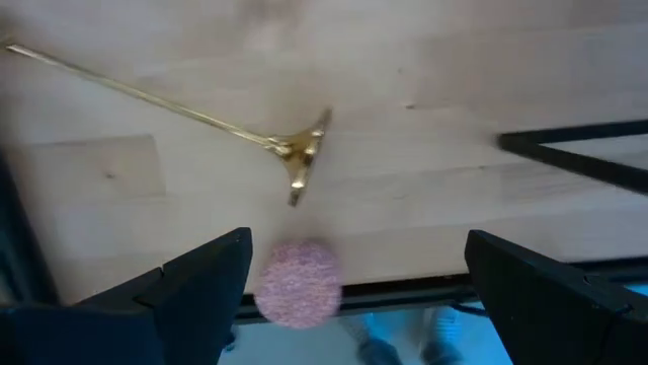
- the gold stem offset from gripper (L/R): Left by 216 millimeters
- the gold holder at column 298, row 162 offset from gripper (L/R): Left by 27 millimeters
- forward reach from fingertips to the gold holder: 88 millimeters
- forward gap from the fingertips along the gripper's axis to the gold stem: 136 millimeters
